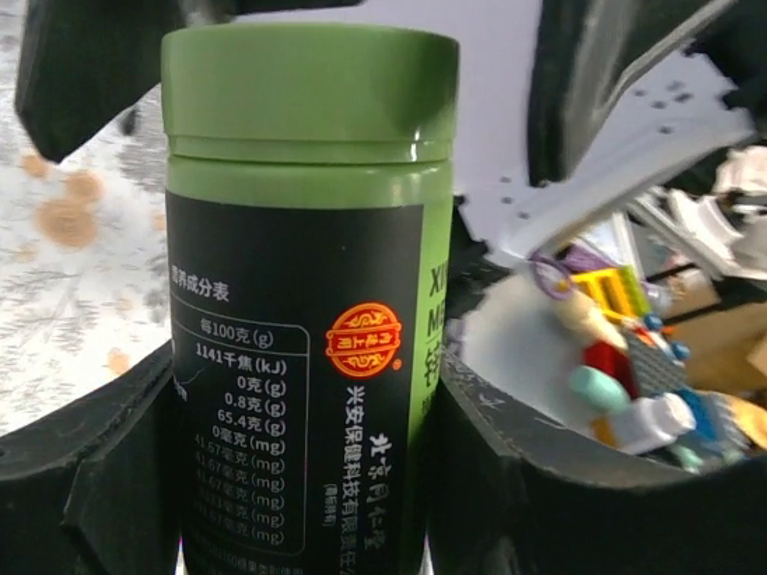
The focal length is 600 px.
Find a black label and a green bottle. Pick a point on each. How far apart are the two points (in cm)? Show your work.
Black label: pixel (296, 279), depth ≈ 8.8 cm
Green bottle: pixel (308, 107), depth ≈ 8.1 cm
Difference across the image ≈ 2.3 cm
Depth difference = 8.8 - 8.1 = 0.7 cm
Distance = √(difference across the image² + depth difference²) = √(2.3² + 0.7²) = 2.4 cm
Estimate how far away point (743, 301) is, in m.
1.62
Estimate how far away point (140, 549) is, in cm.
9.5
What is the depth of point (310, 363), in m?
0.09
